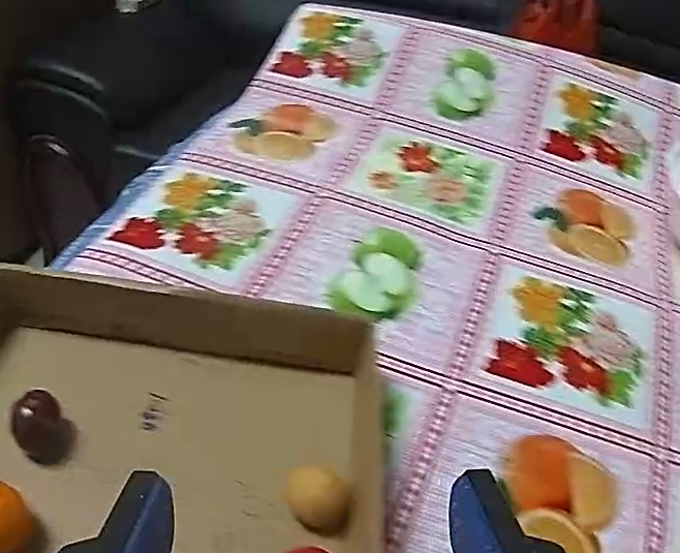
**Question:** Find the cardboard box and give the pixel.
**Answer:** (176, 314)

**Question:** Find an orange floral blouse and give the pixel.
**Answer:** Not in the image.

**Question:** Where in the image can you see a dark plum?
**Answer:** (38, 421)

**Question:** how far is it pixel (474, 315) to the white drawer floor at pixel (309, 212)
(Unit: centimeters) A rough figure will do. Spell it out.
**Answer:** Not found.

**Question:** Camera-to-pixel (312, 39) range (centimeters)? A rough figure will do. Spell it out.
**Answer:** Fifty-six centimetres.

